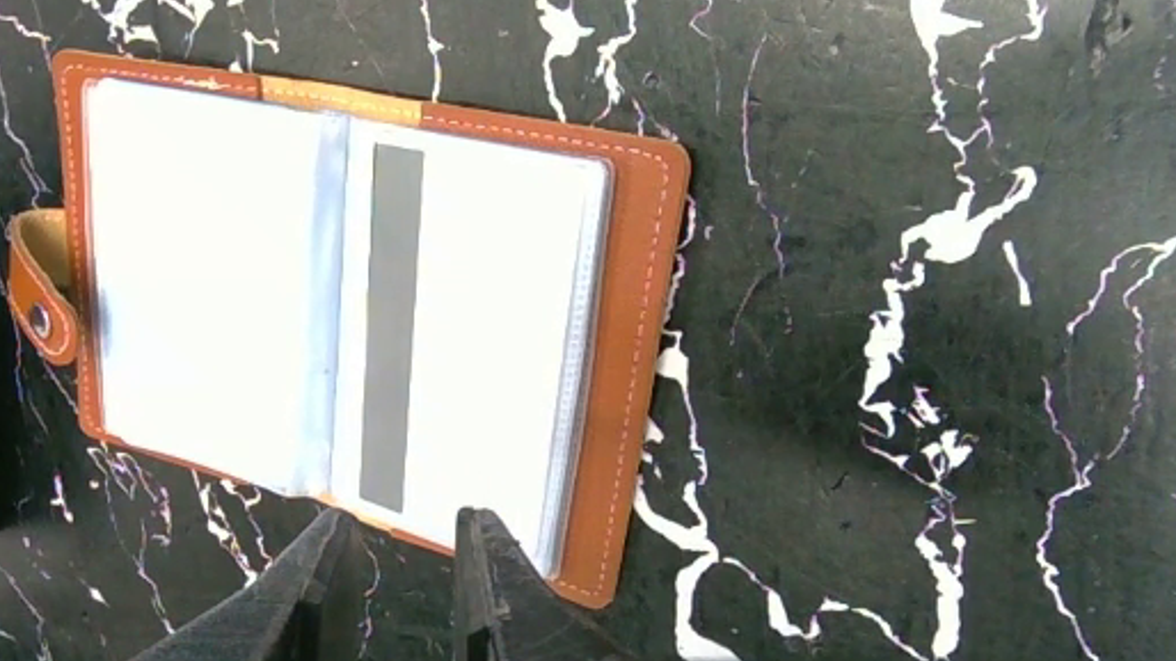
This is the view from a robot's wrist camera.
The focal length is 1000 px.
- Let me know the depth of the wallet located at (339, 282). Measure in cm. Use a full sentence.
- Along the camera's viewing axis, the wallet located at (339, 282) is 22.8 centimeters out.
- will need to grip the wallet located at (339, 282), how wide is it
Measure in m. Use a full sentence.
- In reality, the wallet located at (339, 282) is 0.099 meters wide.
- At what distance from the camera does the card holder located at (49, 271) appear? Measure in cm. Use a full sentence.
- The card holder located at (49, 271) lies at roughly 25.6 centimeters from the camera.
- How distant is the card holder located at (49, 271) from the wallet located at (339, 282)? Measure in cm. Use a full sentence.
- Between the wallet located at (339, 282) and the card holder located at (49, 271), the distance is 8.4 centimeters.
